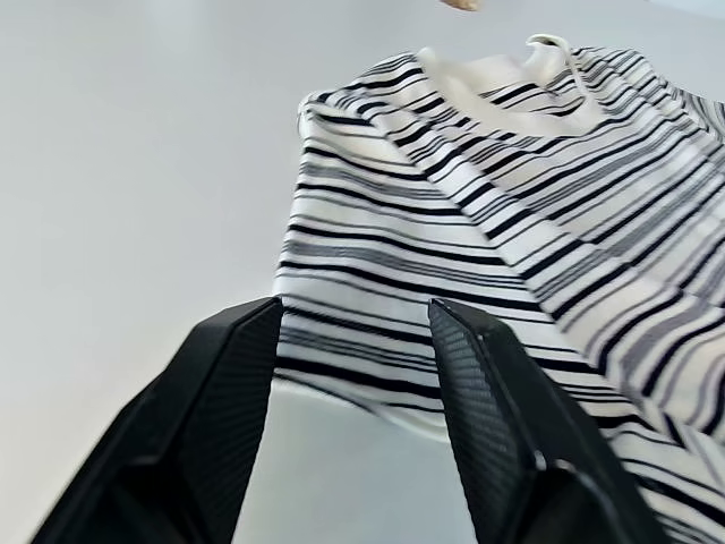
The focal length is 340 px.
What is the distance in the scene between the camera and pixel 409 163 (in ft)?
0.55

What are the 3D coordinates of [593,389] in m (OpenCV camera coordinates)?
(0.078, 0.034, 0.118)

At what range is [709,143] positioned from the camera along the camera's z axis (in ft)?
0.77

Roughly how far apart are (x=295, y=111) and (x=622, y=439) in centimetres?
18.4

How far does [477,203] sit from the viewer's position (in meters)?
0.16

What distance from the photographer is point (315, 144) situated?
158mm

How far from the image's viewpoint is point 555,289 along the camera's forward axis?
0.14 meters

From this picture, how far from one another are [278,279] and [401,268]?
0.05 m

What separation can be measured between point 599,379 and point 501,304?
41mm

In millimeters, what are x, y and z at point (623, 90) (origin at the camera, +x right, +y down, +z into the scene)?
(192, -150, 255)

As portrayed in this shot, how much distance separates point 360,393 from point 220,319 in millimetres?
47

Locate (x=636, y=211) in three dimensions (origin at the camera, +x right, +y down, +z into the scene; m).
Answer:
(0.146, -0.043, 0.186)

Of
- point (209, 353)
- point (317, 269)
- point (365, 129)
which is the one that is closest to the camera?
point (209, 353)

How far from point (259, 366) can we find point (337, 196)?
8.7cm

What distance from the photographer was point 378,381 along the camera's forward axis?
0.342ft

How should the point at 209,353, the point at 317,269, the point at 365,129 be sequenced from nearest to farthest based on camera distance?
the point at 209,353 → the point at 317,269 → the point at 365,129

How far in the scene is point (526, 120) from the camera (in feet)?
0.69

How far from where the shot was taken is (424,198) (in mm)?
156

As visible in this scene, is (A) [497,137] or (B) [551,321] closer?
(B) [551,321]

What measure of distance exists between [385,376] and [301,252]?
0.176ft

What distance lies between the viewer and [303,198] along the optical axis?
0.14 m

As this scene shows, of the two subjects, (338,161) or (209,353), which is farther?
(338,161)
